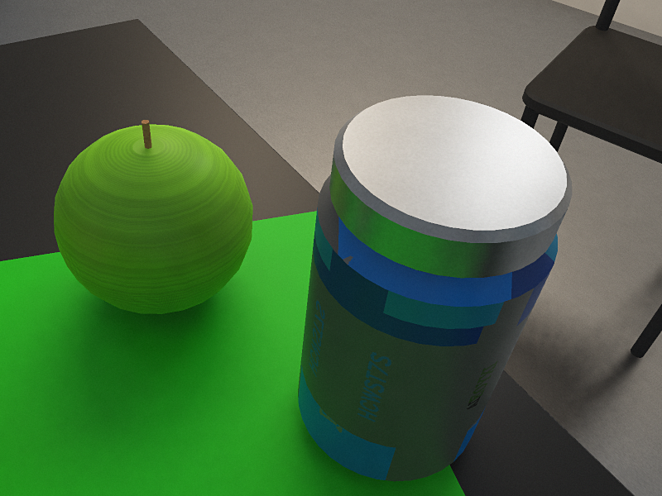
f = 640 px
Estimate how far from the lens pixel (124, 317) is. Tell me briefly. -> The camera is 25.4 cm from pixel (124, 317).
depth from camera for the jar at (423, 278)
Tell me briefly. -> Approximately 15.0 cm.
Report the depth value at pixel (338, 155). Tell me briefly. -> Somewhere near 15.6 cm.
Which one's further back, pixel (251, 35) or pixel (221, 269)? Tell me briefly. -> Pixel (251, 35) is the more distant one.
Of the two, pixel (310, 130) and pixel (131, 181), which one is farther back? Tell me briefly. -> Pixel (310, 130) is more distant.
